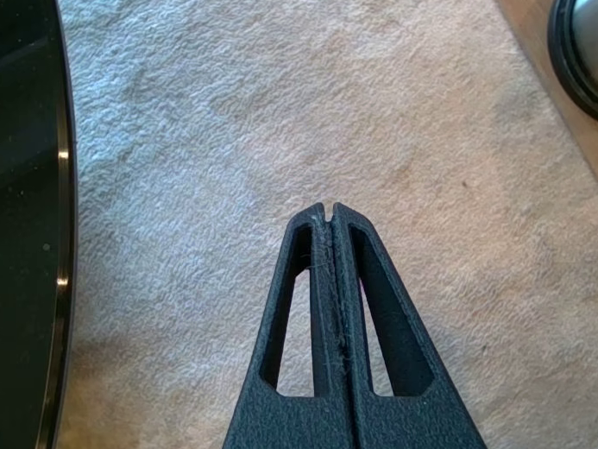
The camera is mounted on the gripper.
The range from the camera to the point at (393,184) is 0.67 m.
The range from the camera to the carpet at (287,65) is 0.68 m.
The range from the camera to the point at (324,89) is 0.68 m.
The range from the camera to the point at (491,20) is 0.71 m.
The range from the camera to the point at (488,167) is 0.68 m.
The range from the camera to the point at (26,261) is 0.20 m.
